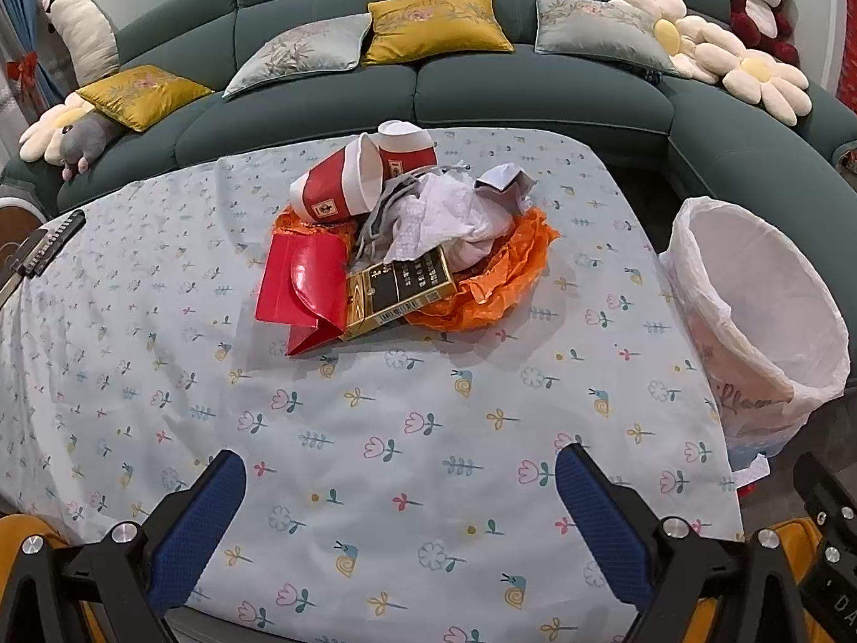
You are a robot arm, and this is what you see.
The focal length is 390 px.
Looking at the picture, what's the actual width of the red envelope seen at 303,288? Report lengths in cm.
6.5 cm.
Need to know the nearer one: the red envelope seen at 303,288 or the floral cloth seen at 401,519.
The floral cloth.
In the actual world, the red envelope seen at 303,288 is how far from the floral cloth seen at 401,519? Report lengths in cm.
16.9 cm.
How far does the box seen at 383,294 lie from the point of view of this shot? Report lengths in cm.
28.2 cm.
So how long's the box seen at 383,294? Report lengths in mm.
81 mm.
